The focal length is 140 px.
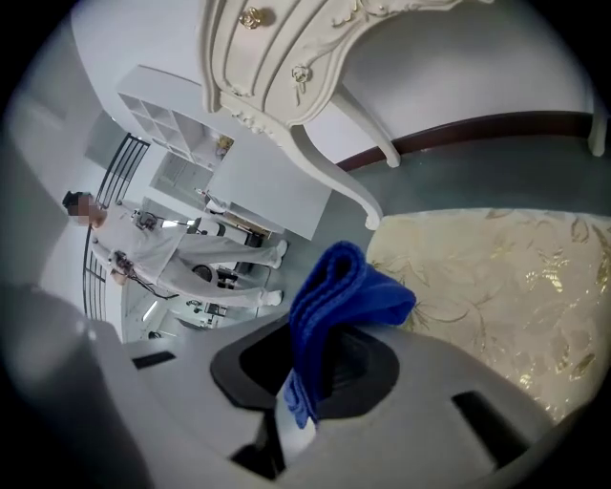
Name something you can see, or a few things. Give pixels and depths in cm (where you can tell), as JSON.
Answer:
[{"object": "cloth", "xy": [339, 296], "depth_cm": 7.6}, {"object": "seat", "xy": [495, 286]}]

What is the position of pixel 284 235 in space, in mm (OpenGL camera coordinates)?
(-243, 48, -1526)

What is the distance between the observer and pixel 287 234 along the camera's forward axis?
1.466 meters

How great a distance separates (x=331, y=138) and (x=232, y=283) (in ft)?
11.188

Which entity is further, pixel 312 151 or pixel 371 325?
pixel 312 151

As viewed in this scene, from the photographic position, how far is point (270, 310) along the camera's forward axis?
121.3 centimetres

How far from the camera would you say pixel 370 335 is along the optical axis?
65mm

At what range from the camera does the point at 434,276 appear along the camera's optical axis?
72 mm

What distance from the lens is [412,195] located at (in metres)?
0.535

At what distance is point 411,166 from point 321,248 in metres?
0.696

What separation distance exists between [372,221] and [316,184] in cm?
58.4

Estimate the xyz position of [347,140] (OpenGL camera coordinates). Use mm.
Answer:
(233, 588, -743)

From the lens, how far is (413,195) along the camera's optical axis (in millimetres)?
532

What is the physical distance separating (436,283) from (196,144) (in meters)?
1.856

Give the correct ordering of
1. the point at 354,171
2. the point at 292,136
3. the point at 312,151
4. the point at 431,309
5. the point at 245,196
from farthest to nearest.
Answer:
the point at 354,171
the point at 245,196
the point at 312,151
the point at 292,136
the point at 431,309

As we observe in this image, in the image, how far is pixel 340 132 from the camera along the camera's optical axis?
2.303ft

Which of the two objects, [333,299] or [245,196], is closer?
[333,299]

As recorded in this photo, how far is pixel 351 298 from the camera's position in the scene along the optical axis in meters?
0.079
